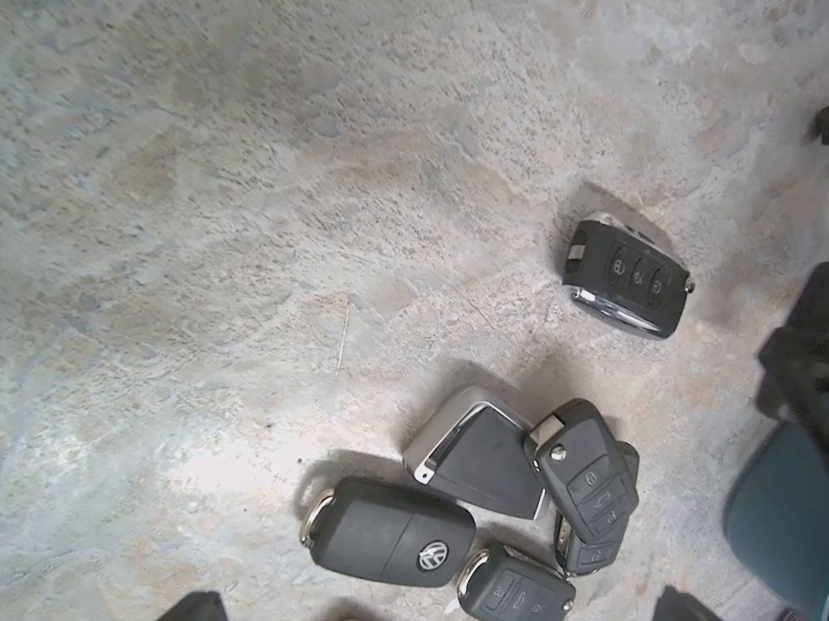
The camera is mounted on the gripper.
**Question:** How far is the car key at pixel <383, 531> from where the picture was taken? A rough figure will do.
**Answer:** Roughly 17 cm.

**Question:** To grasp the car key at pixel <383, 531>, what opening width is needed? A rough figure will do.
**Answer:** My estimate is 3 cm.

